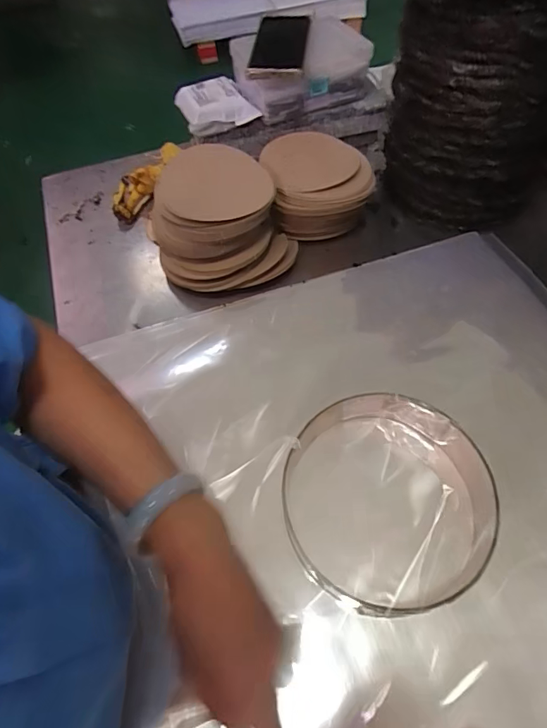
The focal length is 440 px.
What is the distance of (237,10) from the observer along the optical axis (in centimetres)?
192.0

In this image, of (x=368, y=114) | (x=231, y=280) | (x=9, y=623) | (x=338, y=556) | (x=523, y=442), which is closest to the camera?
(x=9, y=623)

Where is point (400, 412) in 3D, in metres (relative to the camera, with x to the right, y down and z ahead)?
(0.125, 0.046, 0.434)

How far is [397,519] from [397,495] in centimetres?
2.3

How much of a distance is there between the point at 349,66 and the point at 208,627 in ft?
2.21

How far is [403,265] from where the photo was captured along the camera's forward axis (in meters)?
0.58

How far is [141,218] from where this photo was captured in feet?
2.13

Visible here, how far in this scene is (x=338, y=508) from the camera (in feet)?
1.46

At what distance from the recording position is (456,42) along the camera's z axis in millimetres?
430

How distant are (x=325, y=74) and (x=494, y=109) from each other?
0.24 meters

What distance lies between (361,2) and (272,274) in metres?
2.15

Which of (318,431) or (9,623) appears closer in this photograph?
(9,623)

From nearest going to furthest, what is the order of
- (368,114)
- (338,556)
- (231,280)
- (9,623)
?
(9,623)
(338,556)
(231,280)
(368,114)

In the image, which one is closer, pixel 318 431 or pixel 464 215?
pixel 318 431

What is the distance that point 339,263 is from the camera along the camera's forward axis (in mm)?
580

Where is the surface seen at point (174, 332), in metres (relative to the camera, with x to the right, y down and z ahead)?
(-0.120, -0.040, 0.533)

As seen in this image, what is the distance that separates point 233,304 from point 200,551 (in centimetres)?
33.4

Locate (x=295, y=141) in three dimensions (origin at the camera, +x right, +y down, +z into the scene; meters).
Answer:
(0.032, -0.322, 0.619)

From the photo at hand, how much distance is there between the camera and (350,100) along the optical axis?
2.083 feet

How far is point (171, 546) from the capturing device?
293 mm

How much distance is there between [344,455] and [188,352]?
0.22 metres

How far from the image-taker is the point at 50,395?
0.33 m

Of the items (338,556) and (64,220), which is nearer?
(338,556)
